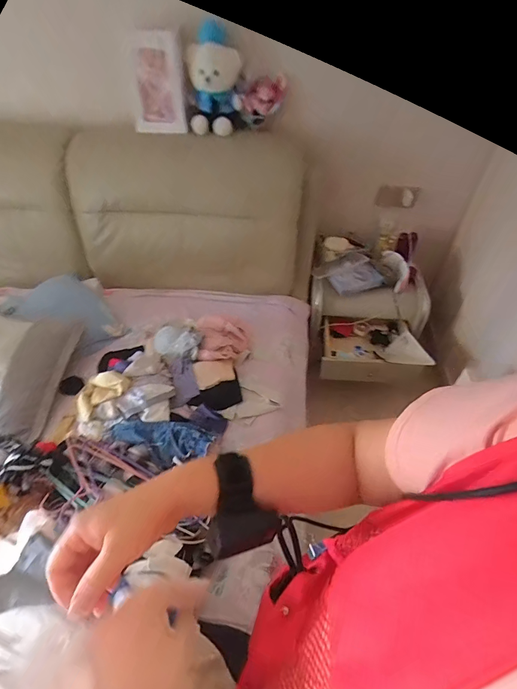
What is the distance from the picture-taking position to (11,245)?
1585mm

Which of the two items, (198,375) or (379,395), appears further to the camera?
(379,395)

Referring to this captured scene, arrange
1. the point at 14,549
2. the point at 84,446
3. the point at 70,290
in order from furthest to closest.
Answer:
the point at 70,290
the point at 84,446
the point at 14,549

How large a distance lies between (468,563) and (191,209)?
1321 mm

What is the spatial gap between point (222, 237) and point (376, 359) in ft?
2.736

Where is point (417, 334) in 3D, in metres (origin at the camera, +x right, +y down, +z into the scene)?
(0.790, -0.049, 1.725)

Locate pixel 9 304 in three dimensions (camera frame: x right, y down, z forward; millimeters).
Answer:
(-915, -146, 1281)

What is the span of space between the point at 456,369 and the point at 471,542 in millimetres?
1463

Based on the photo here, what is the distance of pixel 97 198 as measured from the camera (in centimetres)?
137.9

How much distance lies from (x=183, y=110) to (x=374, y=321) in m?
1.190

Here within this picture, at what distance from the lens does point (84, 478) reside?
918 millimetres

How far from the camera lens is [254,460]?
1.271 feet

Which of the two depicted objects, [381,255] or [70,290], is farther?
[381,255]

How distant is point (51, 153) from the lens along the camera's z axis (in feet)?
4.444

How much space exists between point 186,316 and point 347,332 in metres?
0.770

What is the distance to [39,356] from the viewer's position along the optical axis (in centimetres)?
110.5

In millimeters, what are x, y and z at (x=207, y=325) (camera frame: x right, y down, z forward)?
(-195, -72, 1330)

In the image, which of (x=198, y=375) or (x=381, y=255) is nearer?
(x=198, y=375)

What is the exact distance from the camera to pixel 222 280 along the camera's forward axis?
167.5cm

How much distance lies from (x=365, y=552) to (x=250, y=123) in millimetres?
1578

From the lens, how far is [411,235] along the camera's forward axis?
1683 mm

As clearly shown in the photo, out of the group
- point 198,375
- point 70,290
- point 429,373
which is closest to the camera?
point 198,375

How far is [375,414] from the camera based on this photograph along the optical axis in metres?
1.627
